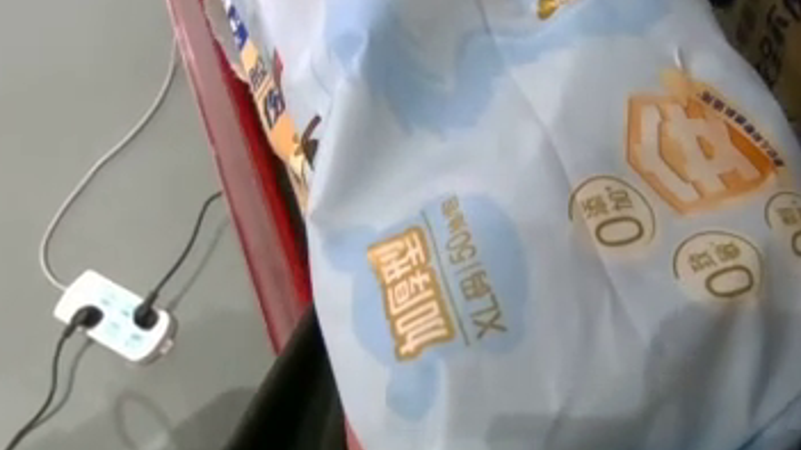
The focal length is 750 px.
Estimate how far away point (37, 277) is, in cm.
122.9
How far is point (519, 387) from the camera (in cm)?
7.9
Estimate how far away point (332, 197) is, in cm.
9.3
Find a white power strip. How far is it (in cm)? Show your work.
Pixel: (135, 341)
Endpoints: (102, 346), (131, 294)
Size in the image = sqrt((131 - 102)^2 + (346 - 294)^2) = 60 px
True size: about 9.2 cm
Depth = focal length * true size / size in the image = 750 * 9.2 / 60 = 115.0 cm
